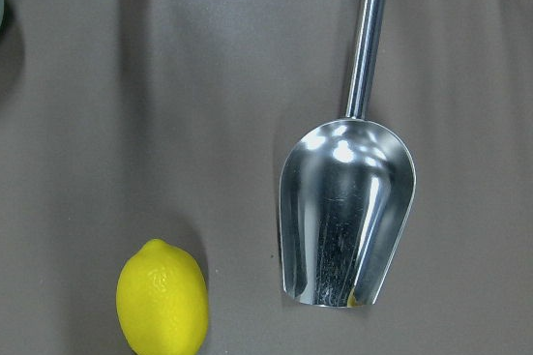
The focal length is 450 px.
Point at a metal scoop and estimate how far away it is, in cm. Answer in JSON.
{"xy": [346, 183], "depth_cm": 32.7}
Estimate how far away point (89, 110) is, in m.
0.363
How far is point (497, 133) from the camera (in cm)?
36.1
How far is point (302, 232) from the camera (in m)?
0.337
